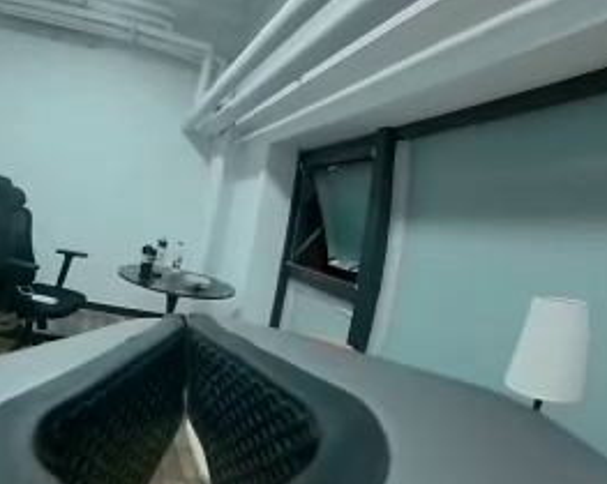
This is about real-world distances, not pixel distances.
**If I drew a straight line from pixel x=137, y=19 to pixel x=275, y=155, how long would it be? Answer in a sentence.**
I'd say 183 cm.

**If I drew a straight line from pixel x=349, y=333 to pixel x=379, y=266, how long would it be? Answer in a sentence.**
I'd say 38 cm.

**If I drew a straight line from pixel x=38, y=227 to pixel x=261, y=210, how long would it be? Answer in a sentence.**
I'd say 217 cm.

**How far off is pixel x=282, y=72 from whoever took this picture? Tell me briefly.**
174 cm, roughly.

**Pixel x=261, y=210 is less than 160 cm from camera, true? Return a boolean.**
false

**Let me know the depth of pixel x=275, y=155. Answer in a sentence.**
I'd say 265 cm.

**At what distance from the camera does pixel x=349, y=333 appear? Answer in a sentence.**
It's 198 cm away.

